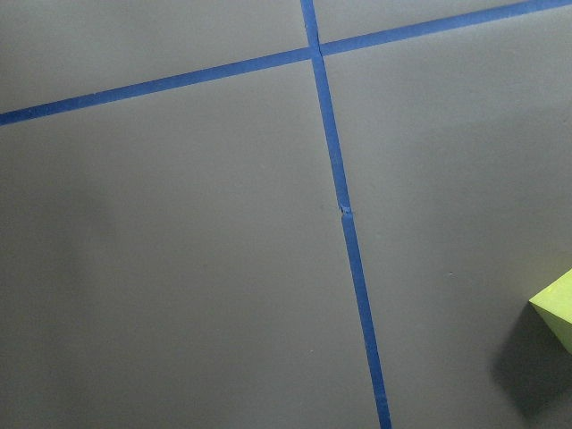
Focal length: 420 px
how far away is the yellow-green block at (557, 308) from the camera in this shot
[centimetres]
32.4 centimetres
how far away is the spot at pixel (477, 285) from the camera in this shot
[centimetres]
35.2 centimetres
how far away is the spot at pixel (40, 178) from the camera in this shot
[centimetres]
35.7 centimetres
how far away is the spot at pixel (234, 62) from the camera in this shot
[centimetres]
34.4 centimetres
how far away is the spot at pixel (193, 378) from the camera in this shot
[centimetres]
36.7 centimetres
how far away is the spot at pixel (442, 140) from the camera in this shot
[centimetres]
34.3 centimetres
